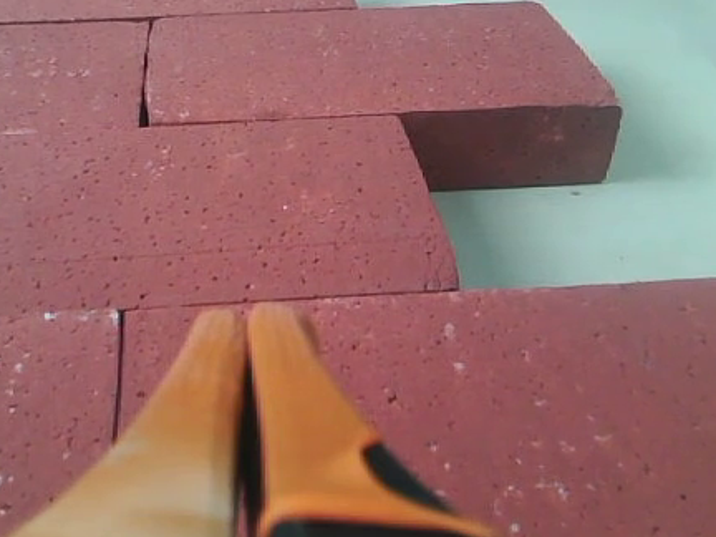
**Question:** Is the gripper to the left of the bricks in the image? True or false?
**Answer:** false

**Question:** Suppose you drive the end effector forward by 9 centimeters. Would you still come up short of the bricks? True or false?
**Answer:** true

